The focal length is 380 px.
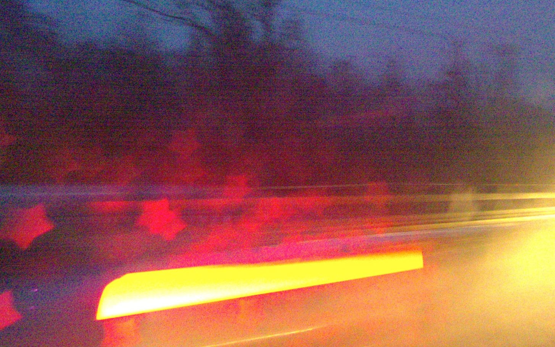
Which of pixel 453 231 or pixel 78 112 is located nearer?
pixel 453 231

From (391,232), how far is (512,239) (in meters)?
7.31

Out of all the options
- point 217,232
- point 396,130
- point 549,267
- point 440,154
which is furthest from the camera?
point 396,130

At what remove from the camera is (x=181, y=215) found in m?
1.97

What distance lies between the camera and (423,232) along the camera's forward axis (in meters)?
2.82

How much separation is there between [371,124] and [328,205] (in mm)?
22752

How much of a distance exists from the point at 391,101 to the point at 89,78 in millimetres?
36833

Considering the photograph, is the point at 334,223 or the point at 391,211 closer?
the point at 334,223

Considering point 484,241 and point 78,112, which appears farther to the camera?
point 78,112

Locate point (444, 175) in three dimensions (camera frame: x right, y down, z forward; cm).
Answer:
(1675, 18, 3633)

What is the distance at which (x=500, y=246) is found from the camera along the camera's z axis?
24.8ft

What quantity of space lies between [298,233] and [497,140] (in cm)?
1241

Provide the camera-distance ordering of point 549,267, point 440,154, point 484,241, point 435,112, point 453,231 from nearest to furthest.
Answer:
point 549,267 < point 484,241 < point 453,231 < point 440,154 < point 435,112

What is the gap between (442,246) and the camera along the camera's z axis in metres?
2.47

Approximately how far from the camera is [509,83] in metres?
12.0

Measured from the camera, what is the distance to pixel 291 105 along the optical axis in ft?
83.3

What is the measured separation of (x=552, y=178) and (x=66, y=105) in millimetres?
39914

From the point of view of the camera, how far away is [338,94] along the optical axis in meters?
26.3

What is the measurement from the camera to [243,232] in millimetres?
2246

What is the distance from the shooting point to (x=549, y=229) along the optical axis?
935cm

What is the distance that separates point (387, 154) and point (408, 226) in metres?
29.4

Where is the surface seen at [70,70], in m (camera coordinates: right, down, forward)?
(-9.29, -4.50, 17.78)

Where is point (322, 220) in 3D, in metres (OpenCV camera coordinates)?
(0.30, 0.30, 2.49)
